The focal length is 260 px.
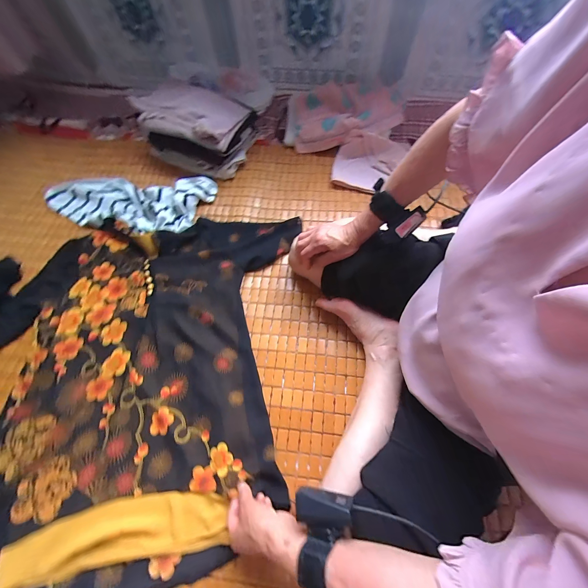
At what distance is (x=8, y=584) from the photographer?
1.277 feet

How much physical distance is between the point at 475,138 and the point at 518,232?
163 millimetres

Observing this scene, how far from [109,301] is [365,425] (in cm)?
60.6

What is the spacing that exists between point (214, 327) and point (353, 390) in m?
0.311

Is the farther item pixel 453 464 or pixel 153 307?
pixel 153 307

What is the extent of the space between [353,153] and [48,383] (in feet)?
3.048

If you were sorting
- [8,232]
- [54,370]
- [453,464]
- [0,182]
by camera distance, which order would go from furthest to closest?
[0,182] > [8,232] > [54,370] > [453,464]

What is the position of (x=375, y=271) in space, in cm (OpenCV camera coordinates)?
(14.9, -4.1, 47.8)

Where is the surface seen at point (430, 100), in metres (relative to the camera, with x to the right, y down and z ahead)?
(0.415, -0.586, 0.791)

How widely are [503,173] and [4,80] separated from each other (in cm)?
147.9

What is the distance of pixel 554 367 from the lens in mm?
168

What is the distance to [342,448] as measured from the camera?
15.71 inches

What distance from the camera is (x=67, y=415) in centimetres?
49.8

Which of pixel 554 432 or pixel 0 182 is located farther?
pixel 0 182

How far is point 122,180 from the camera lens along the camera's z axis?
0.752m

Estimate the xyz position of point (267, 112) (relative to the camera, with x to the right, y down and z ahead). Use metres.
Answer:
(-0.086, -0.585, 0.841)

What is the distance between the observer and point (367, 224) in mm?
454

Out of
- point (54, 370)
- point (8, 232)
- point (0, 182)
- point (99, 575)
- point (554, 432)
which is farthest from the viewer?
point (0, 182)

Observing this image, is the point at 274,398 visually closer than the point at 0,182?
Yes

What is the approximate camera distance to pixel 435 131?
14.17 inches

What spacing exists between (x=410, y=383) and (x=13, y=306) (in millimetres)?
830

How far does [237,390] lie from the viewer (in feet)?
1.625

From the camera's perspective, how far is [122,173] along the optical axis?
0.786 meters
